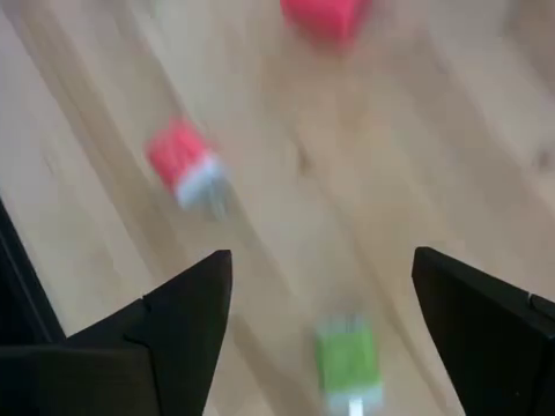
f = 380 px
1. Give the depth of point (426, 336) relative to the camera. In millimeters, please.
About 188 mm.
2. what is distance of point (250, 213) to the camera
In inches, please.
8.4 in, roughly.
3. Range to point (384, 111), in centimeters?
Roughly 19.7 cm.
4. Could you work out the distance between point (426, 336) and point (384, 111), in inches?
My estimate is 4.7 in.
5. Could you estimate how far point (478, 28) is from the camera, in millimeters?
The depth is 187 mm.
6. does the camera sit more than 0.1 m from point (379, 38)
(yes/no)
yes
